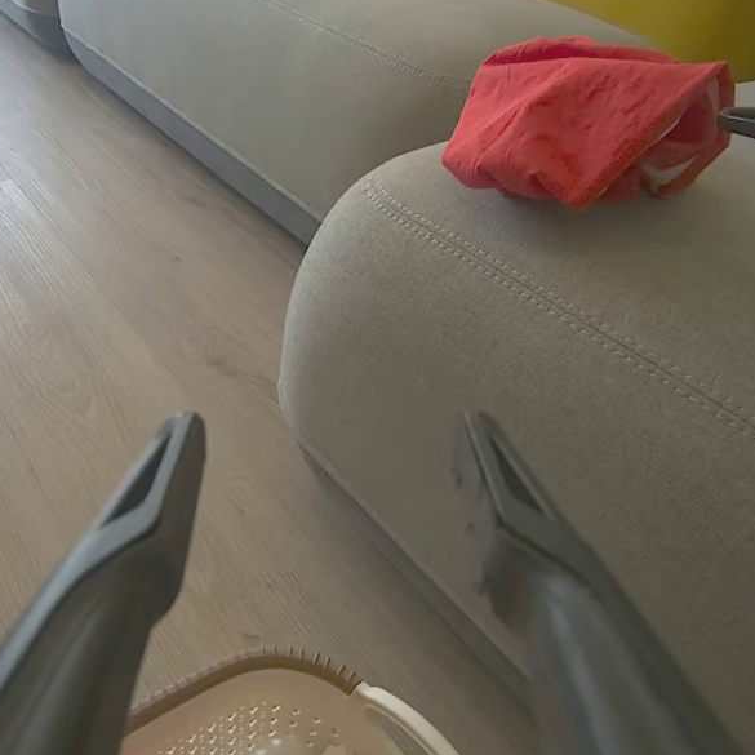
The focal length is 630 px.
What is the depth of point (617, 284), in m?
0.35
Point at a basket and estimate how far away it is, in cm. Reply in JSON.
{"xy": [267, 696], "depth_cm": 37.9}
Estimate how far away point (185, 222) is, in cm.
103.5
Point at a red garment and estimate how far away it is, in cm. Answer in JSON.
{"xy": [589, 119], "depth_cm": 35.0}
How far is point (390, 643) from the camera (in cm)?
53.8
